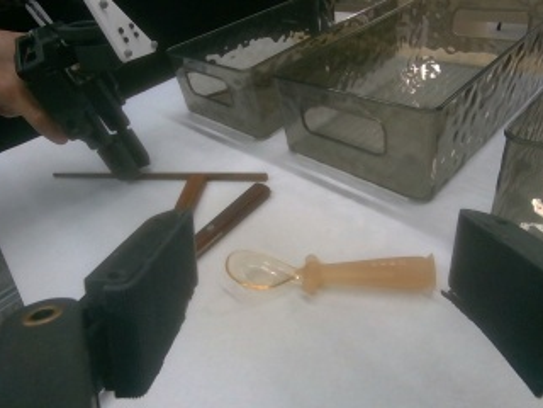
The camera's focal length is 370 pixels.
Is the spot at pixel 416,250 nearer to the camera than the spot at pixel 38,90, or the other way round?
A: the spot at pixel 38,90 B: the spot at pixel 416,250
B
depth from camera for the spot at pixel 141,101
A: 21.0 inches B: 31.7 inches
A
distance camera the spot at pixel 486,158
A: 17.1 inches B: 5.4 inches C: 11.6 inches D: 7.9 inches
C
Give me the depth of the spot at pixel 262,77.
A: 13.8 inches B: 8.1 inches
A
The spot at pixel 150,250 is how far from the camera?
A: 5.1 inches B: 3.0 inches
B
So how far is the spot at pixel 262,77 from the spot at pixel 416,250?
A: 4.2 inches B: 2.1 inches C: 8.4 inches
C
